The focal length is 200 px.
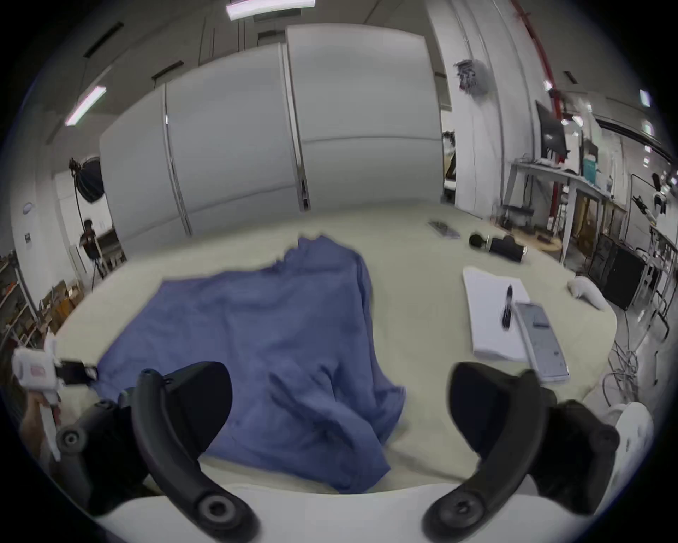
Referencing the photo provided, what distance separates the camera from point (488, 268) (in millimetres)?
396

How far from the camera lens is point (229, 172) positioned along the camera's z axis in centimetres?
121.8

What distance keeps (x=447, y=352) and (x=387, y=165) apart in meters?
1.486

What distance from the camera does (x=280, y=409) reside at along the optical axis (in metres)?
0.193

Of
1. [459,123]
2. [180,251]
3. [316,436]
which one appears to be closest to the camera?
[316,436]

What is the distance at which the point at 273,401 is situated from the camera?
0.203m

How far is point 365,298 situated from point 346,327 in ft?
0.216

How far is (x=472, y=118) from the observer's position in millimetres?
1396

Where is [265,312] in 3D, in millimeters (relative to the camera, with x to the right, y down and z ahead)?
(-132, 73, 341)

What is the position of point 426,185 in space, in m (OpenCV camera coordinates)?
(0.736, -0.730, 1.502)

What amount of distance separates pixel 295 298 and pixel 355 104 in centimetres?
148.6

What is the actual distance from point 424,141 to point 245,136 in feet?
4.546

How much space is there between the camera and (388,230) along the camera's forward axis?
2.119 ft

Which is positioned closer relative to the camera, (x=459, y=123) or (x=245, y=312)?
(x=245, y=312)

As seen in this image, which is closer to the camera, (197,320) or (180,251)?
(197,320)

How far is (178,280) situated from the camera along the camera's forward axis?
1.622ft

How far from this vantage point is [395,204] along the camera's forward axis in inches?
38.12

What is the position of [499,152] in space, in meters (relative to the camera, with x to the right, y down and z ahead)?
(1.530, -1.142, 1.286)

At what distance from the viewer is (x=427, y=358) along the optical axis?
0.242 meters

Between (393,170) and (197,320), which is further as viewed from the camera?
(393,170)

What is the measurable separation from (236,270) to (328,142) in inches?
46.83

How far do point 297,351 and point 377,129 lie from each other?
1.562m

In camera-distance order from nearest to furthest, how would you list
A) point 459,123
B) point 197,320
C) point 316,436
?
point 316,436
point 197,320
point 459,123
